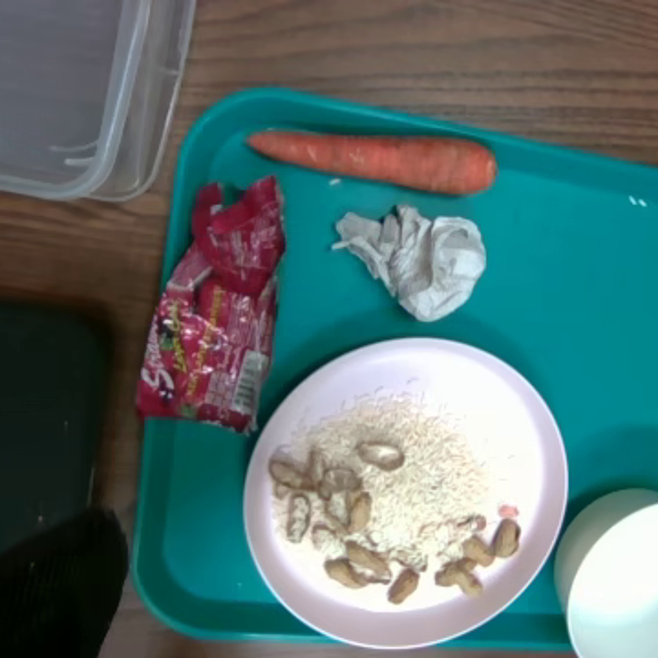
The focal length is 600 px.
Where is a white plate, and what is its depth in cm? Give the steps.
Pixel: (463, 381)
Edge pixels: (289, 609), (522, 376)
Size in the image = sqrt((522 - 289)^2 + (609 - 376)^2) = 330 px
Actual size ≈ 18.6 cm
Distance = focal length * actual size / size in the image = 600 * 18.6 / 330 = 33.8 cm
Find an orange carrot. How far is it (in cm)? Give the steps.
Pixel: (446, 165)
Edge pixels: (274, 158), (496, 167)
Size in the image = sqrt((496 - 274)^2 + (167 - 158)^2) = 222 px
Actual size ≈ 11.5 cm
Distance = focal length * actual size / size in the image = 600 * 11.5 / 222 = 31.1 cm
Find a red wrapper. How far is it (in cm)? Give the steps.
Pixel: (211, 335)
Edge pixels: (196, 419), (235, 203)
Size in the image = sqrt((235 - 196)^2 + (419 - 203)^2) = 219 px
Actual size ≈ 11.2 cm
Distance = focal length * actual size / size in the image = 600 * 11.2 / 219 = 30.7 cm
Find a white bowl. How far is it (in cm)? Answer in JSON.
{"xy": [653, 618], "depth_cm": 38.6}
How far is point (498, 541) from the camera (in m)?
0.363
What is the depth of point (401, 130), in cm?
31.3
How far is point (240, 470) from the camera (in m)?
0.336
